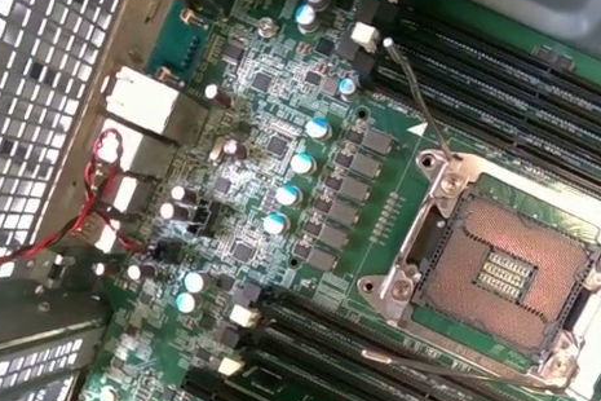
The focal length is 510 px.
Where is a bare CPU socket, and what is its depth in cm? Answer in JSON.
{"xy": [503, 272], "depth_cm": 20.6}
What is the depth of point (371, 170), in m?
0.202
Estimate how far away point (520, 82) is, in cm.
19.7
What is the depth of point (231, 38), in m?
0.209
